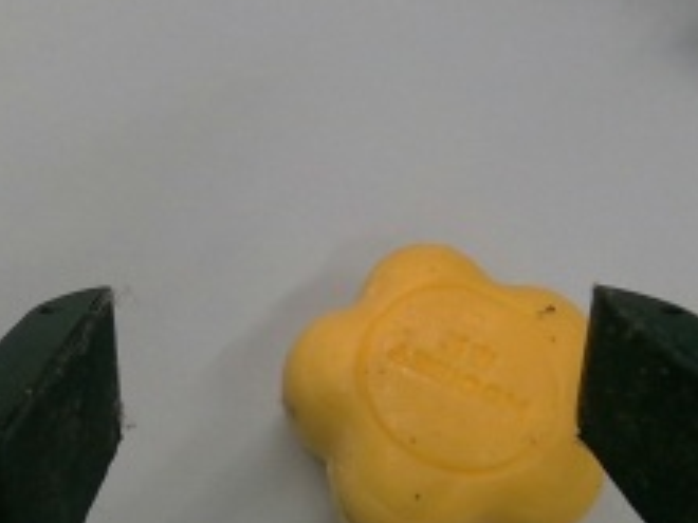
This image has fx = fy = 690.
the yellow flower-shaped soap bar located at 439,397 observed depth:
5.2 in
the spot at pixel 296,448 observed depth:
6.2 in
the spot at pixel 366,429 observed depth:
5.1 in
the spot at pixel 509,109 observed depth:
8.6 in
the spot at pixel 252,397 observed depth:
6.4 in
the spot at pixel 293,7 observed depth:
9.2 in
